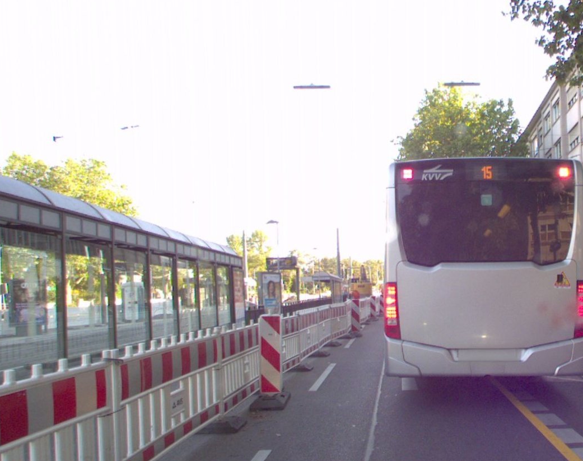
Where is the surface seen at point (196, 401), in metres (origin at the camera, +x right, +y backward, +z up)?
(-0.87, -5.65, -1.68)

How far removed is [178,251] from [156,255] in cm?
45

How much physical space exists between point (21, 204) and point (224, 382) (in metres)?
3.25

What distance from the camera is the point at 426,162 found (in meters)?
6.60

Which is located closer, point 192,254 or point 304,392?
point 304,392

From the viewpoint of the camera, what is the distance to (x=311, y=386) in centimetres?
840

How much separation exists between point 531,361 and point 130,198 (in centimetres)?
7372

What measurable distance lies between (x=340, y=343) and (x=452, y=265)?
8.89 metres

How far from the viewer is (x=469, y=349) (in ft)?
20.2

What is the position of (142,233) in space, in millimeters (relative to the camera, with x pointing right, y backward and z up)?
(-2574, -11155, -98)

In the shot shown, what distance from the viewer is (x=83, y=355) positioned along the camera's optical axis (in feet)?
12.9

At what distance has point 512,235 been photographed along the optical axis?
242 inches

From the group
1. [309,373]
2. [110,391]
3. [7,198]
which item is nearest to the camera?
[110,391]

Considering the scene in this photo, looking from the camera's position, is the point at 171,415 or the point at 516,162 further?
the point at 516,162

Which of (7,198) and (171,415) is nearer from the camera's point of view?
(171,415)

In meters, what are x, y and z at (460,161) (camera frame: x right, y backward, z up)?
(2.10, -6.52, 0.87)

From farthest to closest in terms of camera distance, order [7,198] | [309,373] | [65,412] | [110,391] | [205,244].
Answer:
[205,244], [309,373], [7,198], [110,391], [65,412]

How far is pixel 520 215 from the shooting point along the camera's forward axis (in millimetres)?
6117

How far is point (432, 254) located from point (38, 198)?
537 centimetres

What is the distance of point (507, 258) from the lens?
613 centimetres

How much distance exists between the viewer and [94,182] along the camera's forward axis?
7184 centimetres

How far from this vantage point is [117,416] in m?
4.19

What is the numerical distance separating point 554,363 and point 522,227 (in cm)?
167
